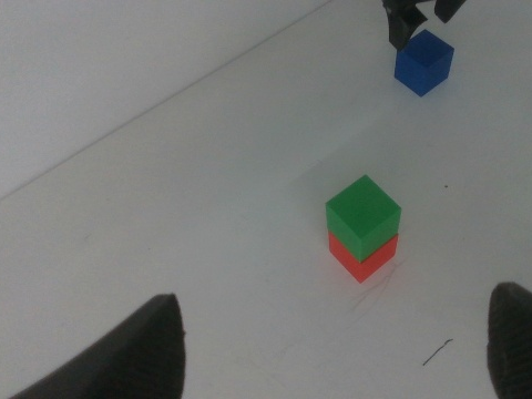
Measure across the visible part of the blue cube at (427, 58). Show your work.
Real span ≈ 6.9 cm
Edge pixels: (407, 85), (441, 40)
Span in the image = √((441 - 407)² + (85 - 40)²) = 56 px
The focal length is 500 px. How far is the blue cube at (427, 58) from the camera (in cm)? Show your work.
Depth = focal length · real span / span in the image = 500 · 6.9 / 56 = 61.6 cm
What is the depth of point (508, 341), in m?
0.106
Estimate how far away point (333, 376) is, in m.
0.477
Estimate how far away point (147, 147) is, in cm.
65.6
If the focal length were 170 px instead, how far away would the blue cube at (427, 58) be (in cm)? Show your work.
Depth = focal length · real span / span in the image = 170 · 6.9 / 56 = 20.9 cm
